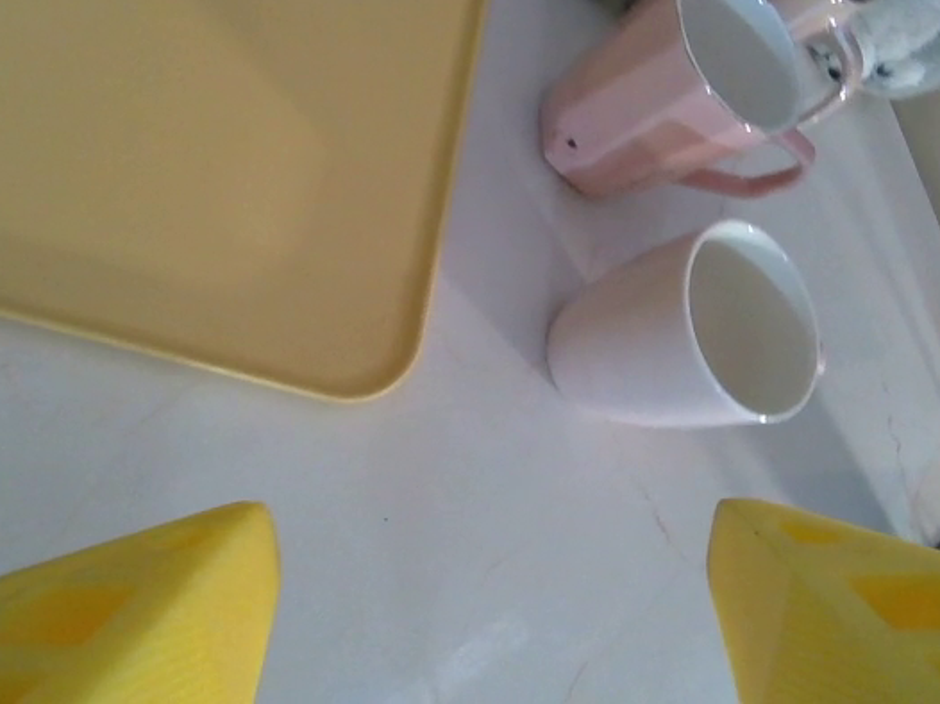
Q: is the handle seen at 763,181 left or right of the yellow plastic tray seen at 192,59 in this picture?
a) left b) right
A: b)
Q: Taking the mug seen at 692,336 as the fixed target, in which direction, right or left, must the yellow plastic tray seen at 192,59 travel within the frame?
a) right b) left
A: a)
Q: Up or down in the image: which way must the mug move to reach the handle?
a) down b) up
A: b)
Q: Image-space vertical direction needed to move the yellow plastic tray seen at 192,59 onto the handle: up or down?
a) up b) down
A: b)
